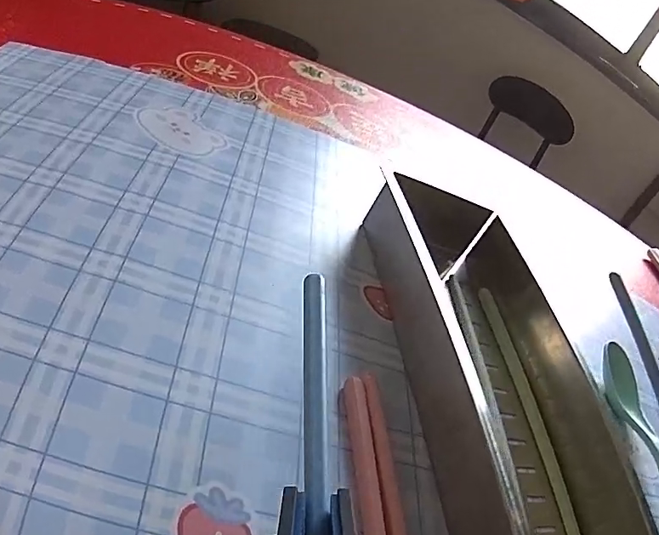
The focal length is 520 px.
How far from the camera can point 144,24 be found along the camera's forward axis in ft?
1.544

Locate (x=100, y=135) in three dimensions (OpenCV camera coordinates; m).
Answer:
(-0.134, -0.083, 0.286)

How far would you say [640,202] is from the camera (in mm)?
1458

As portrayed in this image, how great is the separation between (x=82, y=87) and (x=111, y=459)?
0.910 ft

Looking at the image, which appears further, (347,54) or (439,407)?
(347,54)

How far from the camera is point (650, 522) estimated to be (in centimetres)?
17.8

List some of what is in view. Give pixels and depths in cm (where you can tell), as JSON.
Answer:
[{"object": "stool", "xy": [525, 111], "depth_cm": 123.8}, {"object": "steel utensil tray", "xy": [454, 414], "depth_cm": 19.6}, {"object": "blue chopstick", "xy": [315, 388]}, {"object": "pale green chopstick", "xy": [545, 450], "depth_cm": 24.0}]

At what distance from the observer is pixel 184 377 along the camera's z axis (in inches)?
7.34

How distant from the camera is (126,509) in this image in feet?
0.454

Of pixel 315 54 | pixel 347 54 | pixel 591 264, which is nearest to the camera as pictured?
pixel 591 264

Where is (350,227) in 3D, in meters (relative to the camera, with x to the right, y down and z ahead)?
(0.013, -0.025, 0.320)

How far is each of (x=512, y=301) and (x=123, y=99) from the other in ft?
0.938

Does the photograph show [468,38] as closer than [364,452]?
No

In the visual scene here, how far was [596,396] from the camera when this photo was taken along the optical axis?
0.753 feet

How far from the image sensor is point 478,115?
132.5 centimetres

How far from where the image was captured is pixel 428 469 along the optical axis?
0.666 feet

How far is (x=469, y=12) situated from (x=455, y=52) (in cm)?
11.5

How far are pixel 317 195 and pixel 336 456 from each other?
186 millimetres
